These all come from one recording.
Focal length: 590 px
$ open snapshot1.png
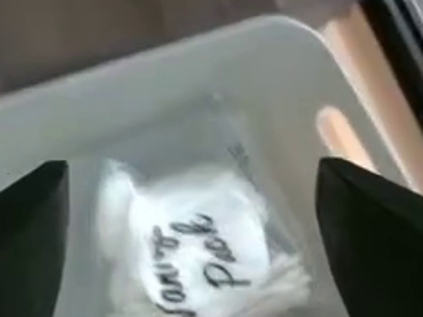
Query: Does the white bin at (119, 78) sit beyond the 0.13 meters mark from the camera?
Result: Yep.
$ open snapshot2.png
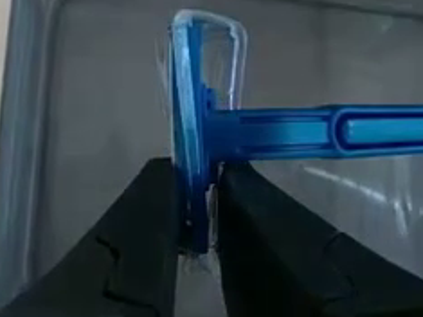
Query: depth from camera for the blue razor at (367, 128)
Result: Close to 0.117 meters.
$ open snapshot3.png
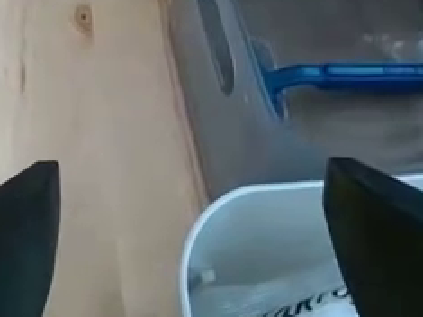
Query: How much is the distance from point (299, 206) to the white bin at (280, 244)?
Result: That's roughly 0.018 meters.
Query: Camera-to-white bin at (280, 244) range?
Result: Roughly 0.176 meters from the viewpoint.
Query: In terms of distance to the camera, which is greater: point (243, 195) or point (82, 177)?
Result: Point (82, 177), it's more distant.
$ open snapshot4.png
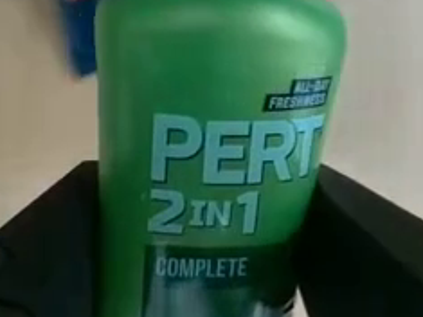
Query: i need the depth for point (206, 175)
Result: Roughly 0.084 meters.
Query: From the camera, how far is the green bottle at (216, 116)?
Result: That's 0.082 meters.
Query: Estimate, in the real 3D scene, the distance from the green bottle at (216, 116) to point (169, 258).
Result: About 0.022 meters, straight-line.
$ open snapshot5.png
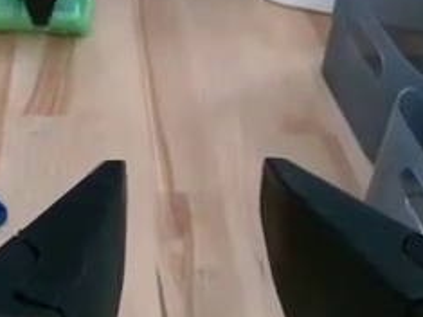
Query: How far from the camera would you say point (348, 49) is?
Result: Depth: 0.402 meters.
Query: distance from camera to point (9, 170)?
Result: It's about 0.340 meters away.
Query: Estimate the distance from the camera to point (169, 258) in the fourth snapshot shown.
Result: Point (169, 258) in the fourth snapshot shown sits about 0.088 meters away.
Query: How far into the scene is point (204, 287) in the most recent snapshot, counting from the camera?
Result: It's 0.312 meters away.
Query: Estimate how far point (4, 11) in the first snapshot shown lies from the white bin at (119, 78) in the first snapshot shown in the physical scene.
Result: Somewhere around 0.103 meters.
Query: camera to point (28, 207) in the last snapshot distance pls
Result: Its depth is about 0.325 meters.
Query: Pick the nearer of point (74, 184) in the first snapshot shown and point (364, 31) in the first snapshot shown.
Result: Looks like point (74, 184) in the first snapshot shown.
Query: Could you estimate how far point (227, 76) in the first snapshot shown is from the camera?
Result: Somewhere near 0.260 meters.
